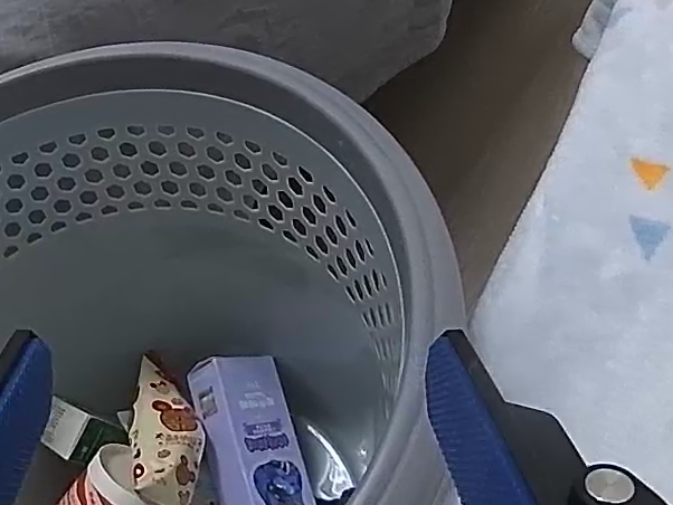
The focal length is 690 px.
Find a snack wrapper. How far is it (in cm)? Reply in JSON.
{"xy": [163, 430], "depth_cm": 35.5}
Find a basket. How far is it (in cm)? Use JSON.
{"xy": [188, 203], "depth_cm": 33.6}
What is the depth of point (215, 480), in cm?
36.2
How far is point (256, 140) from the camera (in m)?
0.281
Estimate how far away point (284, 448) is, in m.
0.367
